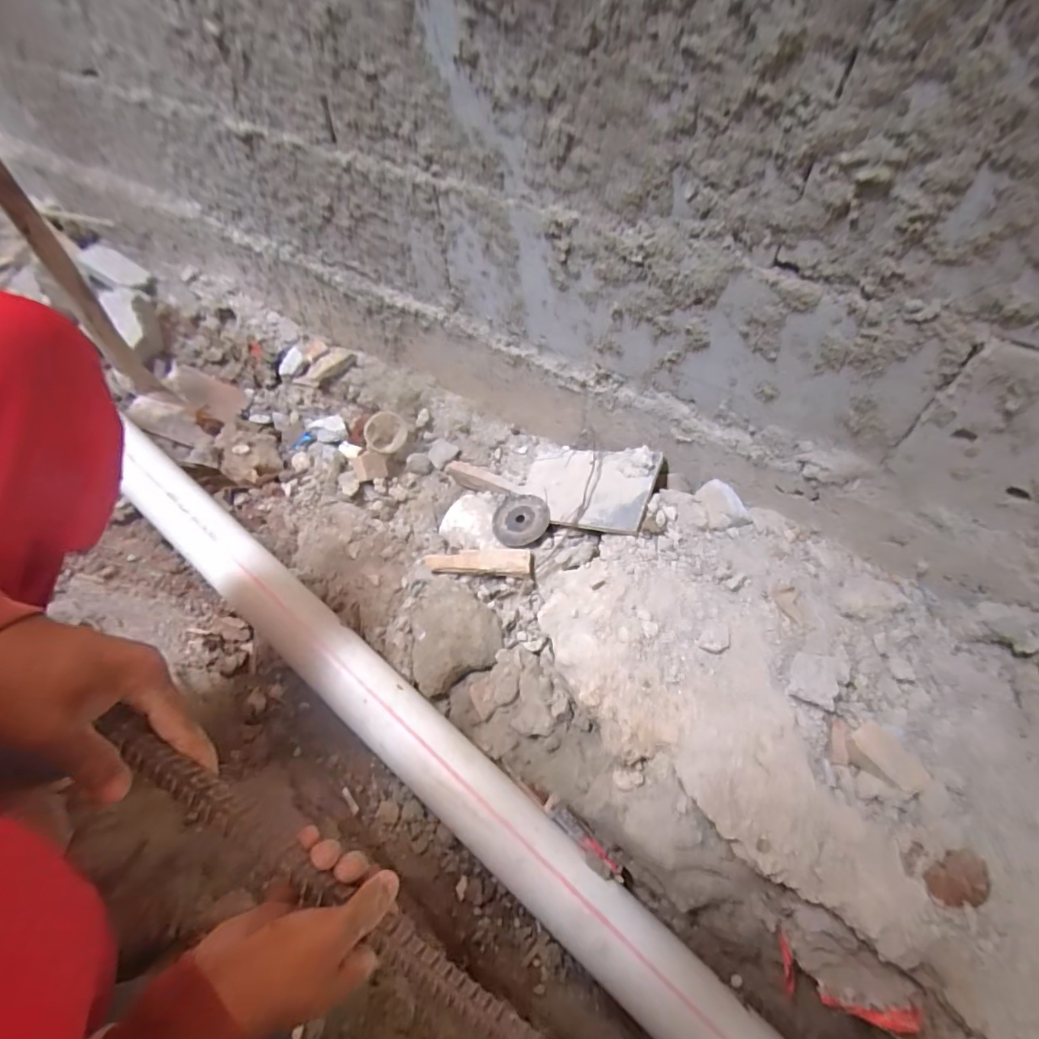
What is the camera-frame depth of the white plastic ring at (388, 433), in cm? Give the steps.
Opposite edges: (363, 433), (408, 433)
Actual span across the view ≈ 8.1 cm
Apparent span = 408 - 363 = 45 px
Focal length ≈ 500 px
Distance from the camera = focal length × actual span / apparent span = 500 × 8.1 / 45 = 90.0 cm
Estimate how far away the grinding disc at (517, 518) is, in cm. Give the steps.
Opposite edges: (492, 521), (550, 521)
Actual span across the view ≈ 8.8 cm
Apparent span = 550 - 492 = 58 px
Distance from the camera = focal length × actual span / apparent span = 500 × 8.8 / 58 = 75.9 cm
